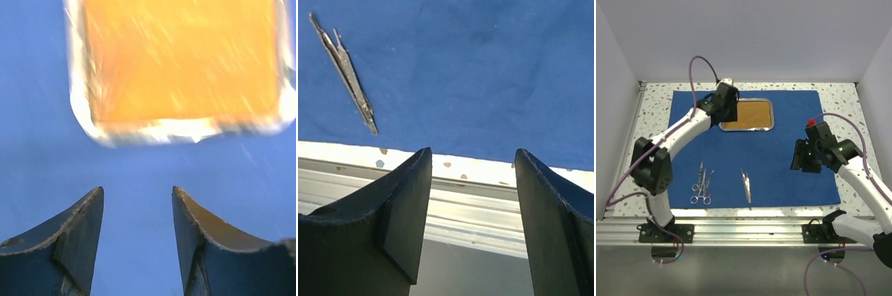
Q1. What is the distance that the fingertips are from the tweezers at (345, 74)?
A1. 22.8 centimeters.

